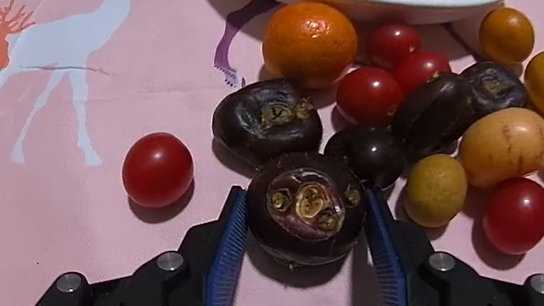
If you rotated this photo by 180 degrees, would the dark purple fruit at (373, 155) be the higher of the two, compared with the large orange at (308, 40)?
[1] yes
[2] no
1

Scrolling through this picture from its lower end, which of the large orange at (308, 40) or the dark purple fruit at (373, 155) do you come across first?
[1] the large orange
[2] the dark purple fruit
2

